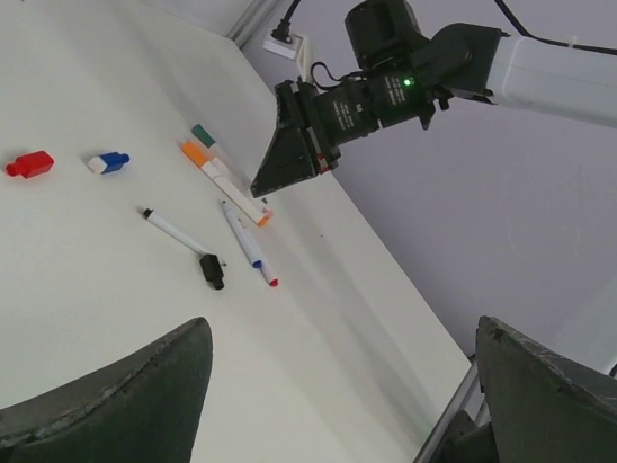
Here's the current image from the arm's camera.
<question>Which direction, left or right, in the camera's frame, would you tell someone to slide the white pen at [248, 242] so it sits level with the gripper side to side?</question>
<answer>Right.</answer>
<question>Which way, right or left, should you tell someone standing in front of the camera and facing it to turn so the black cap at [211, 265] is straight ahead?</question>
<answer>Right.</answer>
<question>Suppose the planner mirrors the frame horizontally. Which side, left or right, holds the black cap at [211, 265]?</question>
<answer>Right.</answer>
